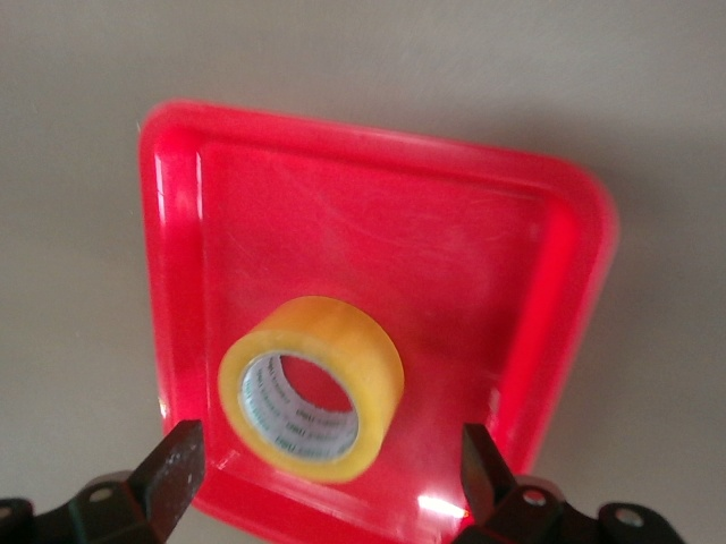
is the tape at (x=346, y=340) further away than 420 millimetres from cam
no
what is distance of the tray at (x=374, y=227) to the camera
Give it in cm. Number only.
26.8
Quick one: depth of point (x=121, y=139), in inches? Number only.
12.0
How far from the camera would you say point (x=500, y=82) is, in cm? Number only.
22.1
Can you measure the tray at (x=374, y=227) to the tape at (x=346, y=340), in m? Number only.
0.070
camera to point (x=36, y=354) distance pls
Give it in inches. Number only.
16.6
